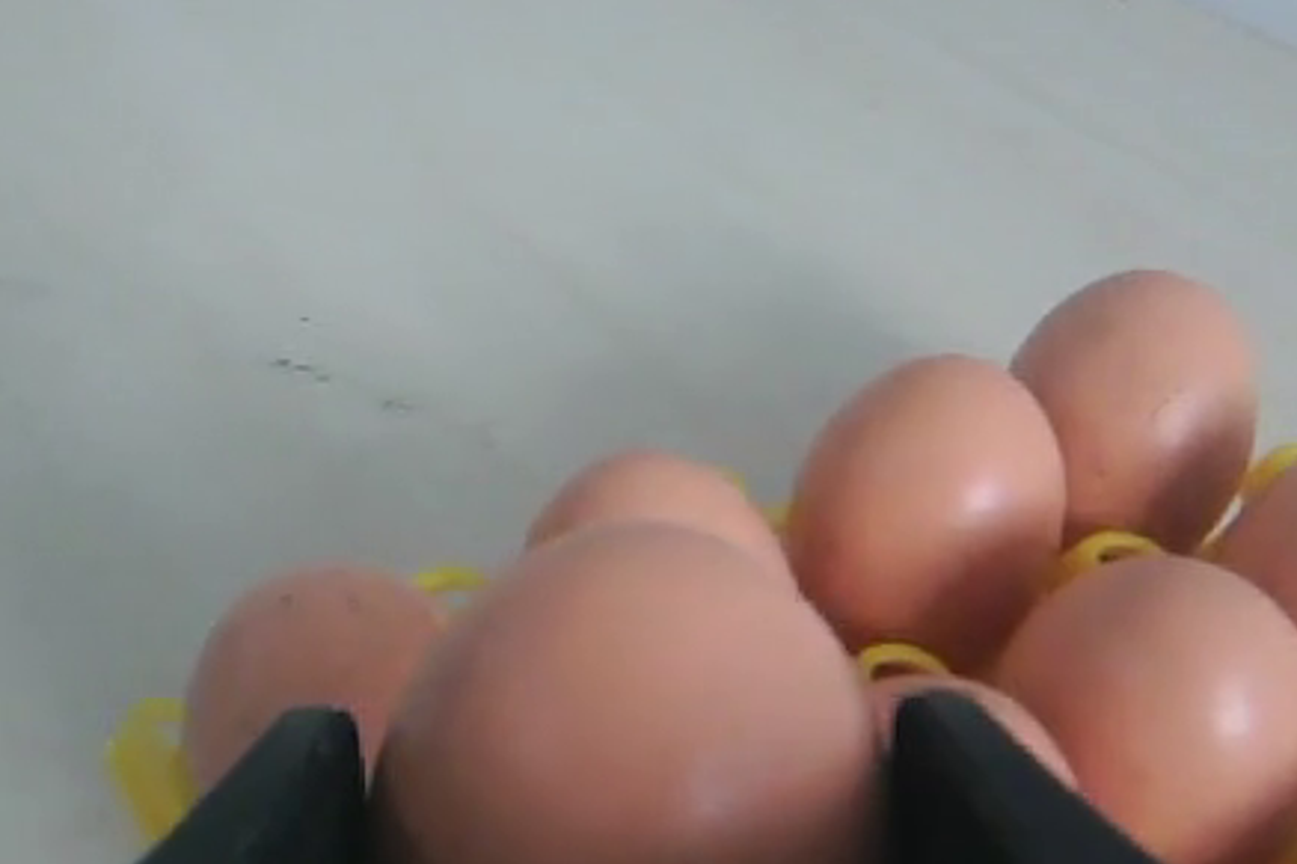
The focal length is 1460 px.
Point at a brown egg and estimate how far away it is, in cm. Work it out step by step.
Location: (630, 785)
Opposite edges: (372, 847), (880, 847)
Size in the image = 880 − 372 = 508 px
Actual size ≈ 3.6 cm
Depth = focal length × actual size ÷ size in the image = 1460 × 3.6 ÷ 508 = 10.3 cm
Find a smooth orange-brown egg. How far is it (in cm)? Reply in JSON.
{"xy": [1164, 675], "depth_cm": 18.2}
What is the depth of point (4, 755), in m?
0.247
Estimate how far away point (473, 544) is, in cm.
29.2
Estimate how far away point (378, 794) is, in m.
0.107
